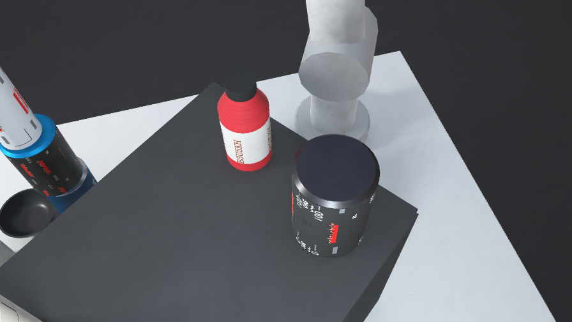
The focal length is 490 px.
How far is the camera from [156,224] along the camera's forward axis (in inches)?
19.75

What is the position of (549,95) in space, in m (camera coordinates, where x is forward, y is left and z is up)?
(1.814, -0.979, 0.243)

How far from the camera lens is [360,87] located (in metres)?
0.728

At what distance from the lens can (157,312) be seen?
45.3cm

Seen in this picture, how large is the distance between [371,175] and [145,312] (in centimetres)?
24.4

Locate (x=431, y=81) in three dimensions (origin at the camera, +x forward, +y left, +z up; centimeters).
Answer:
(186.0, -55.4, 30.2)

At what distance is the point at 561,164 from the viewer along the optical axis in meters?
1.648

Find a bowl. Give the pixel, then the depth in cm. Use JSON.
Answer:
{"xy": [25, 214], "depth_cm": 82.7}

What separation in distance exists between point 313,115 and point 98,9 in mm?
1617

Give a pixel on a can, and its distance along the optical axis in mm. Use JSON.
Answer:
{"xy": [47, 161], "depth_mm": 658}

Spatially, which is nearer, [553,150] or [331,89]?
[331,89]

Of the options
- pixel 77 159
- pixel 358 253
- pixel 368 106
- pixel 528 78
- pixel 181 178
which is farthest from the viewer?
pixel 528 78

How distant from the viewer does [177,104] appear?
37.79 inches

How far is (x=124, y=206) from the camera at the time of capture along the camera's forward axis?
20.22 inches

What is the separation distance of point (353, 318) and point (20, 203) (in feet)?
1.992

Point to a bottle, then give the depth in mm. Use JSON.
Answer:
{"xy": [245, 121], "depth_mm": 466}

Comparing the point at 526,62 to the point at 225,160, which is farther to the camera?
the point at 526,62

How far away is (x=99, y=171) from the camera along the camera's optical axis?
2.876ft

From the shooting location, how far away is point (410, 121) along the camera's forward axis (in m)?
0.929

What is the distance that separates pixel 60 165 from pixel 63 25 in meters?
1.614
